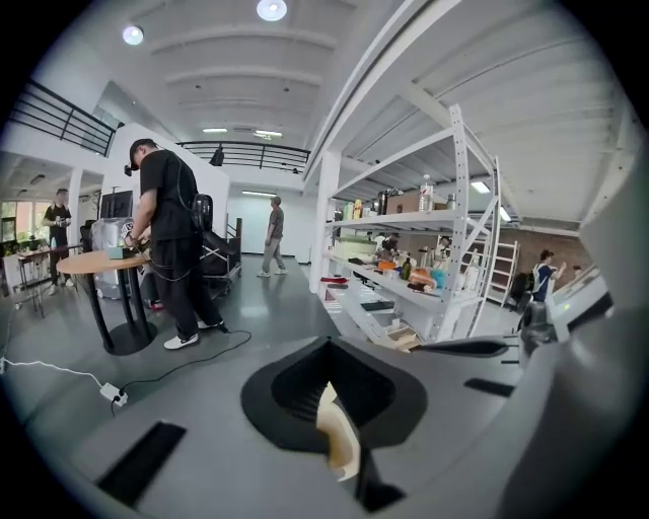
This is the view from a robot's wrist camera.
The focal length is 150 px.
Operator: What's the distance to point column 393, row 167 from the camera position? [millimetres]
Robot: 984
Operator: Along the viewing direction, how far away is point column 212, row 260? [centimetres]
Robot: 195.5
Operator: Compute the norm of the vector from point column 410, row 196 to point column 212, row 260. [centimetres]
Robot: 251.3
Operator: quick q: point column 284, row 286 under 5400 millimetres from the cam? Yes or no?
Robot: yes
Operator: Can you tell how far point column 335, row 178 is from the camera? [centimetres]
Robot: 213.1
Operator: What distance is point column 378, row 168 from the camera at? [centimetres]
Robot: 102.2
